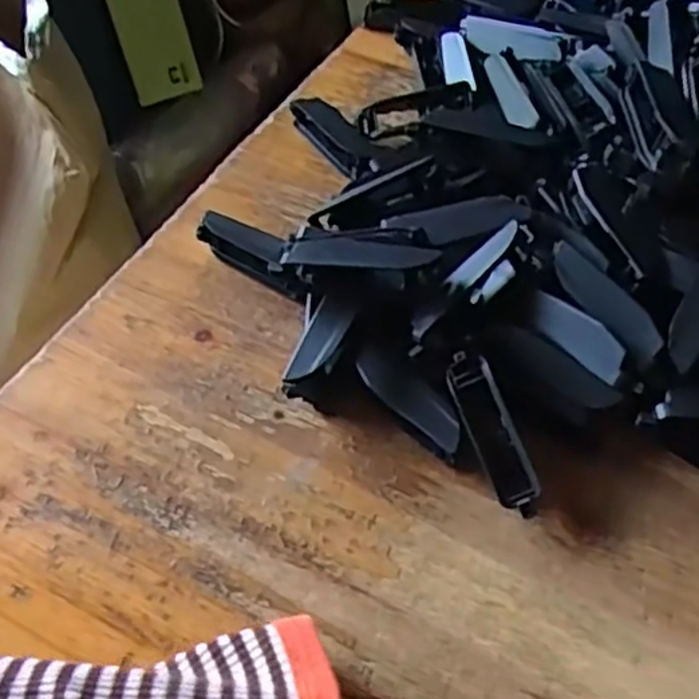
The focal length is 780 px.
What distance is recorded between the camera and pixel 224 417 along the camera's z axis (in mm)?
358

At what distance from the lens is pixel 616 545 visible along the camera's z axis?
31.1cm

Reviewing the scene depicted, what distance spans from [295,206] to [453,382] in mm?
159

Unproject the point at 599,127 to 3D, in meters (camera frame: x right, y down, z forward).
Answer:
(0.116, -0.102, 0.372)

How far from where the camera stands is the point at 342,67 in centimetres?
51.1

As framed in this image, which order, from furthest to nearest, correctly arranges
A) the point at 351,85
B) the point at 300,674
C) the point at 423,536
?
the point at 351,85
the point at 423,536
the point at 300,674

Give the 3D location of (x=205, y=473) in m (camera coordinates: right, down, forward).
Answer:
(-0.063, 0.054, 0.339)

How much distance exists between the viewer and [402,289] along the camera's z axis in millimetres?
343

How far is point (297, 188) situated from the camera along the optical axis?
445 mm

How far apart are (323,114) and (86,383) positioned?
0.689ft

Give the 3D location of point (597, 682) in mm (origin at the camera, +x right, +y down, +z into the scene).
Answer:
(91, 122, 280)

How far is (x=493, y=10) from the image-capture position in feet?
1.685

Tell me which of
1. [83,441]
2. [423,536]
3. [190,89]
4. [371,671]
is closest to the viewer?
[371,671]

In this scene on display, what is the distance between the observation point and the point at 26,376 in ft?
1.238

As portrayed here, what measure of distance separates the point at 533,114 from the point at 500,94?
0.033m

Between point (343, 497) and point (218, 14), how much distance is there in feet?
4.021

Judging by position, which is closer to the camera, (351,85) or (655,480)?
(655,480)

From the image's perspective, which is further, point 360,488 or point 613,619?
point 360,488

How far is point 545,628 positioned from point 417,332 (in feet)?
0.428

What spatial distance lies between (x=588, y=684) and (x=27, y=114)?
844mm

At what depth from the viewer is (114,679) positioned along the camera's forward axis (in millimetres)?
239

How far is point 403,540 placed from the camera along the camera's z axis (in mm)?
317

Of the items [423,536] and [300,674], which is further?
[423,536]
